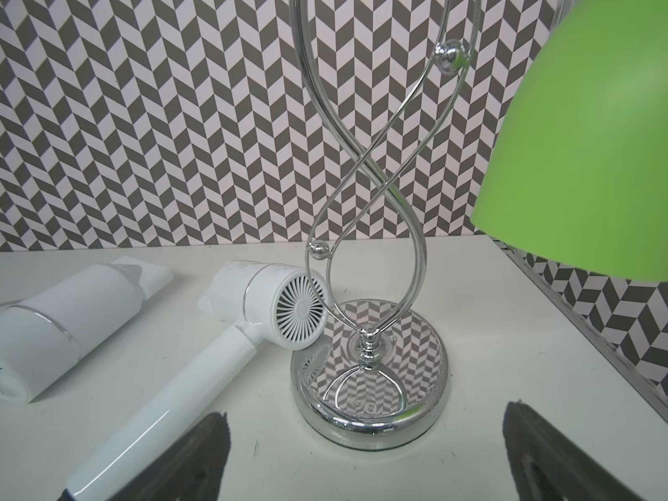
Comparing the spot at (270, 15) with the spot at (54, 444), the nearer to the camera is the spot at (54, 444).
The distance between the lens and the spot at (318, 487) is 179 mm.
The spot at (545, 299) sits 342 mm from the camera.
The spot at (175, 182) appears at a camera distance of 458 mm.
The depth of the spot at (22, 241) is 481 mm.
The segment joining the spot at (54, 444) and the spot at (270, 15) has a length of 471 mm.
The real-world distance between the spot at (175, 182) and the spot at (22, 241) is approximately 282 mm.
The estimated distance from the spot at (44, 33) to the spot at (545, 299) is 706 mm.
